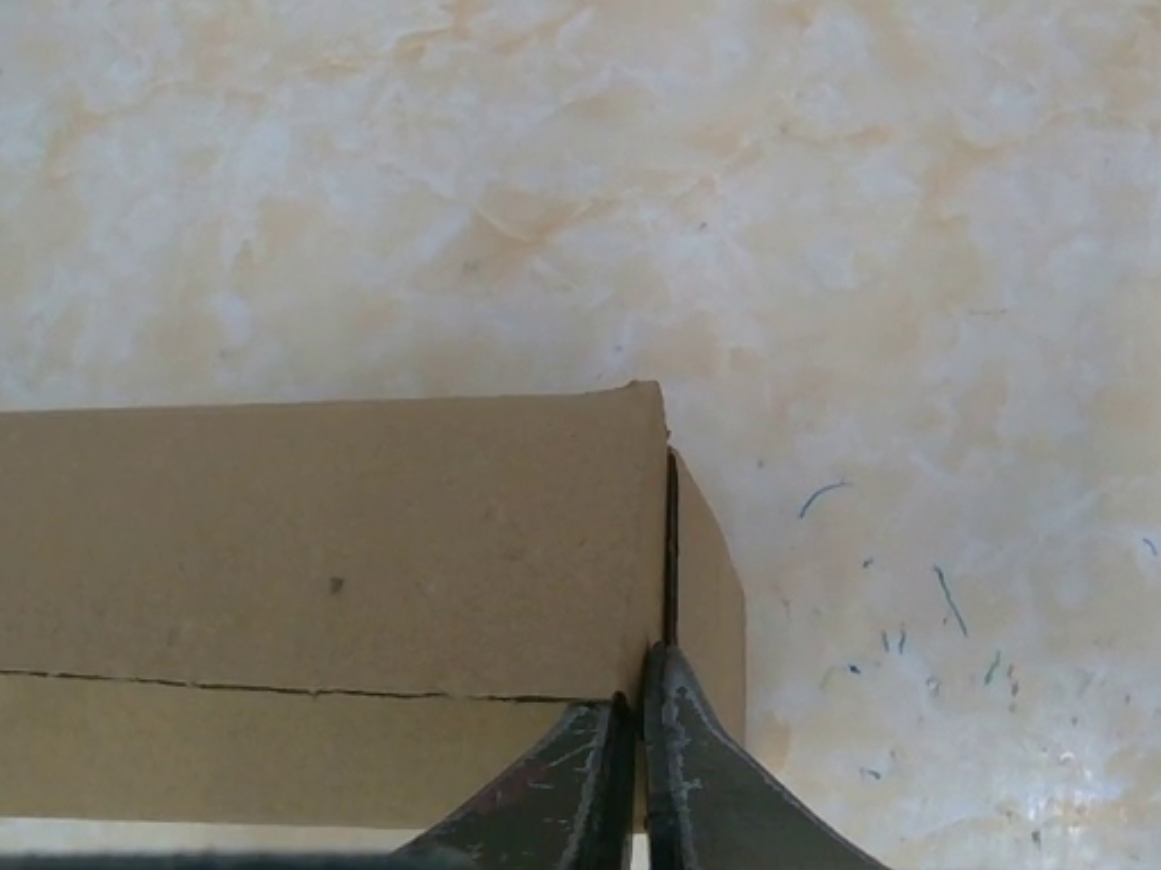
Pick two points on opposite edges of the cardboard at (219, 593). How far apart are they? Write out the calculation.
Real size ≈ 6.8 cm
Edges: (212, 409), (229, 821)
Size in pixels = √((229 − 212)² + (821 − 409)²) = 412 px
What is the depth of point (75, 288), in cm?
38.6
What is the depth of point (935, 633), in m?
0.322
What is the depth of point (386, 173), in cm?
37.5
